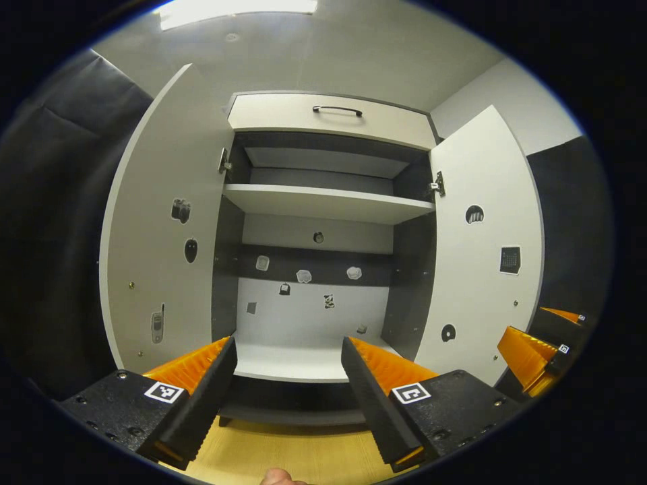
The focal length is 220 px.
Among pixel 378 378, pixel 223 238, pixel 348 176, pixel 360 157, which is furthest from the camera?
pixel 348 176

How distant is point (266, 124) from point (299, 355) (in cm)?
66.1

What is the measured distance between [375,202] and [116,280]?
1.579 feet

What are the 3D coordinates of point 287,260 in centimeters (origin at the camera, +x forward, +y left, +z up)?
(64.4, 10.9, -6.2)

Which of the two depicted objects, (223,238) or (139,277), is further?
(223,238)

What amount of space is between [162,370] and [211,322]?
35.4 centimetres

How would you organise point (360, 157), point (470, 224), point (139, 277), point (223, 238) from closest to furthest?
1. point (139, 277)
2. point (470, 224)
3. point (223, 238)
4. point (360, 157)

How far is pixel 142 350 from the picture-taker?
14.9 cm

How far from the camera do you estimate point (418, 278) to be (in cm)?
51.0

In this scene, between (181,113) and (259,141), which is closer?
(181,113)

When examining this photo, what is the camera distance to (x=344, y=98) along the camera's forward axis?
0.45 metres

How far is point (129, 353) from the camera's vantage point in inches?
4.94

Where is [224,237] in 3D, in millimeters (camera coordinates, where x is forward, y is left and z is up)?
(458, 228, 14)

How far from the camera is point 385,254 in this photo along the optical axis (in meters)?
0.69

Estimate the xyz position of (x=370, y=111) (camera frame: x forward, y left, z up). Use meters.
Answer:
(0.455, -0.137, 0.383)

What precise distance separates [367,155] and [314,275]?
1.409ft

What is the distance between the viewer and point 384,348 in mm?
563

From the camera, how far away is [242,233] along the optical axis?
2.047ft

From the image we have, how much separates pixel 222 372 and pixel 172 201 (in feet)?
0.81

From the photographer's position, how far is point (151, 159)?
0.17 m

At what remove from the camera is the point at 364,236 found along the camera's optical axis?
2.252ft

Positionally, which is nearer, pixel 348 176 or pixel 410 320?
pixel 410 320

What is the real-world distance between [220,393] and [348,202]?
462 mm
